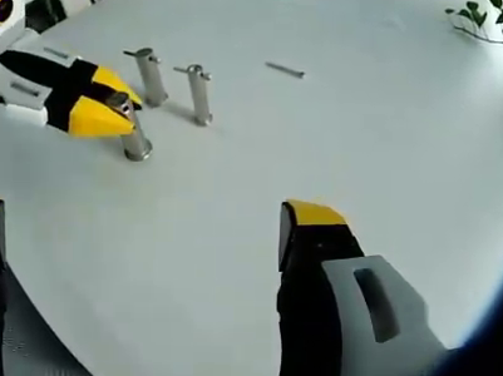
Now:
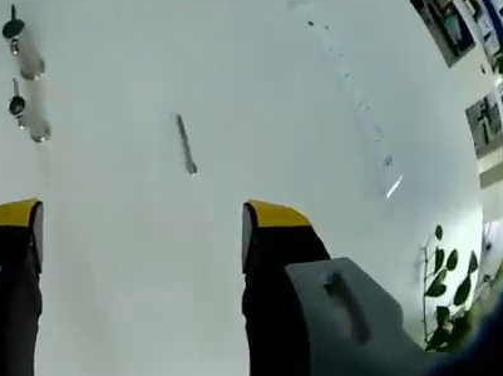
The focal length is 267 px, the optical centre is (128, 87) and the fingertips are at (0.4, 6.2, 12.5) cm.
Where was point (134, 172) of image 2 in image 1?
[276, 96]
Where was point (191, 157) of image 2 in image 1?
[295, 71]
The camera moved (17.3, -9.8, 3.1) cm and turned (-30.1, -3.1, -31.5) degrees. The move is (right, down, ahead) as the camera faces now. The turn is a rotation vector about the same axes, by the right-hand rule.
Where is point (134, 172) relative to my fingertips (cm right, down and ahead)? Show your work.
In image 1: (276, 96)
Lens distortion: too large to triangulate
Depth by eye ≈ 20.7 cm
Right of the camera ≈ 0.5 cm
Down from the camera ≈ 6.8 cm
Offset = (right, down, depth) − fingertips = (0.5, 6.8, 20.7) − (0.4, 6.2, 12.5) = (0.1, 0.6, 8.2) cm
Is that point where the fingertips would close? no
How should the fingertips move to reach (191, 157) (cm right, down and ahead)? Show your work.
In image 1: (295, 71)
Lens distortion: too large to triangulate
Depth by eye ≈ 21.3 cm
Right of the camera ≈ 5.3 cm
Down from the camera ≈ 5.9 cm
Offset = (right, down, depth) − fingertips = (5.3, 5.9, 21.3) − (0.4, 6.2, 12.5) = (4.9, -0.3, 8.8) cm
Is that point where the fingertips would close? no
